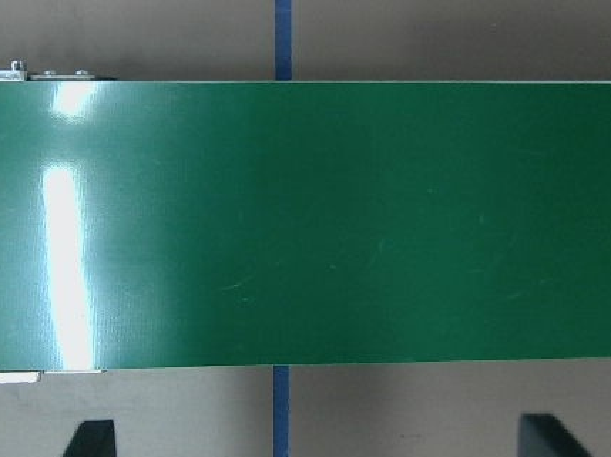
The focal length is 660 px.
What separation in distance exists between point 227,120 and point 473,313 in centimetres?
16.9

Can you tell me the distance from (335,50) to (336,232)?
0.397ft

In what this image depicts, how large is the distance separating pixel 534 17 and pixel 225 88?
0.681 feet

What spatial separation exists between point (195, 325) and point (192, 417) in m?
0.110

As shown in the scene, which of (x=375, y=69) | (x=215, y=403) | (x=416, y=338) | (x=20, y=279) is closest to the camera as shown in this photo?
(x=20, y=279)

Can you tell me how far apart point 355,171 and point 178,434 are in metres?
0.216

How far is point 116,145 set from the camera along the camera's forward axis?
12.97 inches

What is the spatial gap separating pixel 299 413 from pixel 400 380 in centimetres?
7.0

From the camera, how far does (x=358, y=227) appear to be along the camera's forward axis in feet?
1.154

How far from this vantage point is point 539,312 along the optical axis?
371mm

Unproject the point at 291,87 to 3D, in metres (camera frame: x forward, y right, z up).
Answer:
(0.335, -0.007, 0.072)

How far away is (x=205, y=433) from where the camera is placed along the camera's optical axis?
435 millimetres

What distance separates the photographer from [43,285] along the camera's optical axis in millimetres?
337

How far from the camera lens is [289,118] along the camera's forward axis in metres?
0.338

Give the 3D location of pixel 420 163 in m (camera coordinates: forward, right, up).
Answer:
(0.350, 0.060, 0.035)

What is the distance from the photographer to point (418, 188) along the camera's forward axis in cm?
35.2

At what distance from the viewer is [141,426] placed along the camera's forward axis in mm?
429

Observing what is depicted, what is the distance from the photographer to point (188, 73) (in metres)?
0.391

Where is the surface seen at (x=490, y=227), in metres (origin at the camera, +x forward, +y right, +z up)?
(0.360, 0.099, 0.001)

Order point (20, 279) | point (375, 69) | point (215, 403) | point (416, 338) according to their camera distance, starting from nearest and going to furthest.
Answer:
1. point (20, 279)
2. point (416, 338)
3. point (375, 69)
4. point (215, 403)

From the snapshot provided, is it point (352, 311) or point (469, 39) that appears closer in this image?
point (352, 311)

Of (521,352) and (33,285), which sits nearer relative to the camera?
(33,285)

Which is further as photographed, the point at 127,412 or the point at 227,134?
the point at 127,412
